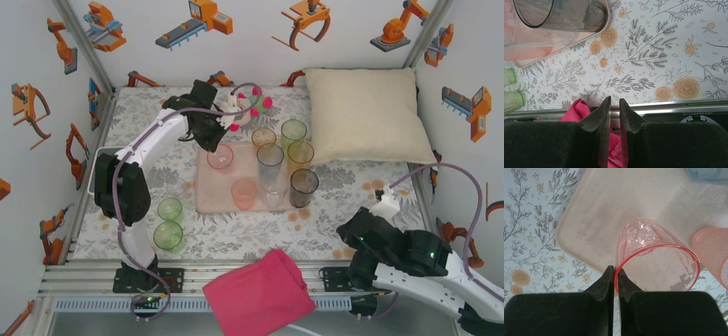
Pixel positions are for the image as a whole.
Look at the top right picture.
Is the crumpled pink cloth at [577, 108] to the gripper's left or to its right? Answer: Left
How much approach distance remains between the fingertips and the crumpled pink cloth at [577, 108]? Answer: 76 mm
